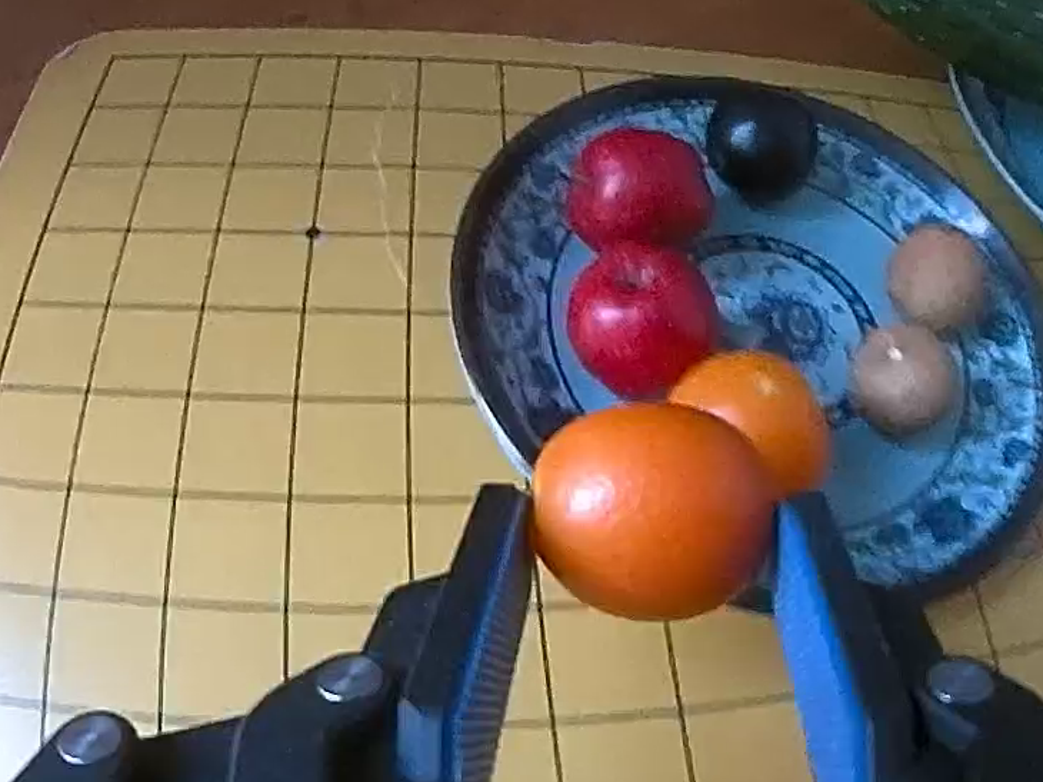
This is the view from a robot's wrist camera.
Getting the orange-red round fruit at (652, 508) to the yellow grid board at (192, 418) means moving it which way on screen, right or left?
left
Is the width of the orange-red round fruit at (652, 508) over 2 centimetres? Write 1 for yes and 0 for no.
1
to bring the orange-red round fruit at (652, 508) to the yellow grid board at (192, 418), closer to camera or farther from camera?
farther
